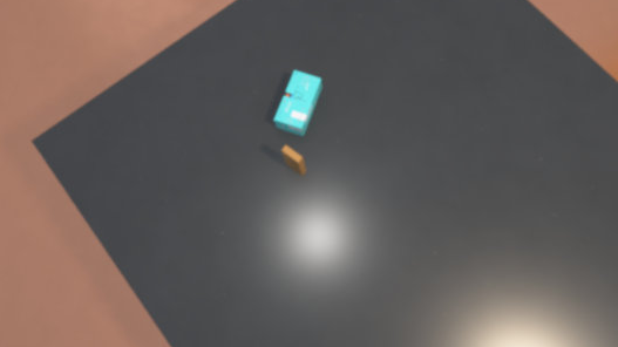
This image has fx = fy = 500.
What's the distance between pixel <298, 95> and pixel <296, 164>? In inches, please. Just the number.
5.0
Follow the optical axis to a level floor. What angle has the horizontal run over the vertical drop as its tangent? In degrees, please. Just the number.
15
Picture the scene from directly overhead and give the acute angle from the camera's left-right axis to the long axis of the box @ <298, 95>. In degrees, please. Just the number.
70
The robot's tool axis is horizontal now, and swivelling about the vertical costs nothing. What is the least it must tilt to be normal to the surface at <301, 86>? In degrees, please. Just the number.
90
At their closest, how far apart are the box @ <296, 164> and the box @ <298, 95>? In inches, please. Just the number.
1.8
